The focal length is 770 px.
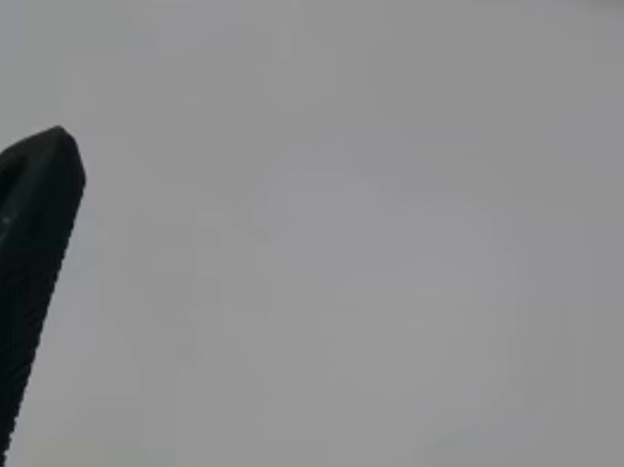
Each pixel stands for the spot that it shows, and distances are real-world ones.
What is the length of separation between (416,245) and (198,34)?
0.586ft

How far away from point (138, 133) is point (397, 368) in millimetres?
160

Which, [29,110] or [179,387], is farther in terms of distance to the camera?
[29,110]

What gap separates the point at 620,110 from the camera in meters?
0.381

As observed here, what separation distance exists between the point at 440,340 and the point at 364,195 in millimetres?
77

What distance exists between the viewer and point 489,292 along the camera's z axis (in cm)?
29.5

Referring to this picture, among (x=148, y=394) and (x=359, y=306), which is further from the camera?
(x=359, y=306)

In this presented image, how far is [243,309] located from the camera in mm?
282

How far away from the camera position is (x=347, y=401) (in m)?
0.258

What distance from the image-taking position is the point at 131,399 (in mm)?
254

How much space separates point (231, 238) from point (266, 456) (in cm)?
9.4

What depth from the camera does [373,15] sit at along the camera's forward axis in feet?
1.403

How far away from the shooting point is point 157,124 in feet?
1.152

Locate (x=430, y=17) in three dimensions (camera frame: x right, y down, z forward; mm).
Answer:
(68, -123, 431)

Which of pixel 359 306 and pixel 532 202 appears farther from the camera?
pixel 532 202

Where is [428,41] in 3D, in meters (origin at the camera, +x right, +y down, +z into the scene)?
(0.063, -0.105, 0.413)

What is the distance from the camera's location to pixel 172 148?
13.38 inches

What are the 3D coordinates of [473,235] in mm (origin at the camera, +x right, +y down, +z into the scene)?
(66, 1, 314)

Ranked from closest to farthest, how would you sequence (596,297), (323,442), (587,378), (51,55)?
1. (323,442)
2. (587,378)
3. (596,297)
4. (51,55)

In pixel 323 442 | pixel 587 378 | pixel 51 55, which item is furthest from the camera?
pixel 51 55

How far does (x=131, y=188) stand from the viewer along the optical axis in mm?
322

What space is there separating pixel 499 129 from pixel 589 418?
153mm

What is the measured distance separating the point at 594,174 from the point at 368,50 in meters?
0.133
